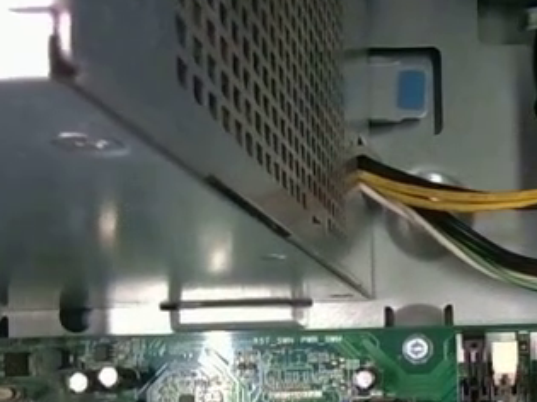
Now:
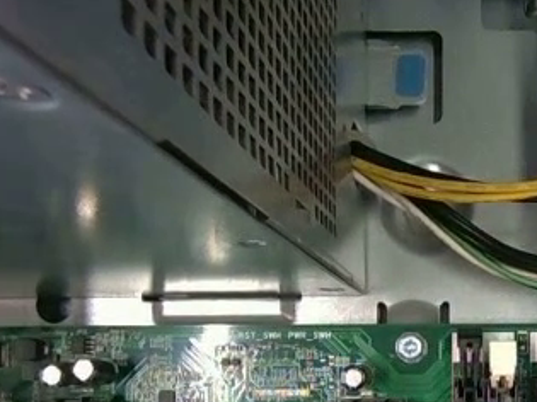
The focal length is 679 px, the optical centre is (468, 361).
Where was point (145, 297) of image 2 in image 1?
[163, 306]
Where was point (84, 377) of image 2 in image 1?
[109, 383]
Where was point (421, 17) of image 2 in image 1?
[421, 34]
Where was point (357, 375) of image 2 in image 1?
[367, 376]
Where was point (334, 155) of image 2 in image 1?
[343, 170]
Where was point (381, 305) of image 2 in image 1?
[387, 309]
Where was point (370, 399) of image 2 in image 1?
[380, 399]
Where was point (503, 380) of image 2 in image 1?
[506, 378]
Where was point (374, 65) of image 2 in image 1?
[376, 81]
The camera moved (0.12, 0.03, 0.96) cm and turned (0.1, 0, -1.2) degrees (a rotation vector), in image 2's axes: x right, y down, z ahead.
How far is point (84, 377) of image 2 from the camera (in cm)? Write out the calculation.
Match in image 1: (109, 383)
Lens distortion: small
Without the rotation = (109, 383) rotated by (-0.1, 0, 1.2) degrees = (109, 377)
Parallax in x = 109 - 84 = 25 px
Pixels from centre = 109 - 468 = -359 px
Depth = (focal length * move right - pixels from centre * move ahead) / parallax = (679 * 0.12 - (-359) * 0.96) / 25 = (81.48 - (-344.64)) / 25 = 426.12 / 25 = 17.0 cm
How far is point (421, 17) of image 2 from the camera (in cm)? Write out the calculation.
Match in image 1: (421, 34)
Lens distortion: small
Without the rotation = (421, 34) rotated by (-0.1, 0, 1.2) degrees = (428, 35)
Parallax in y = 35 - 17 = 18 px
Pixels from centre = 35 - 361 = -326 px
Depth = (focal length * move down - pixels from centre * move ahead) / parallax = (679 * 0.03 - (-326) * 0.96) / 18 = (20.37 - (-312.96)) / 18 = 333.33 / 18 = 18.5 cm
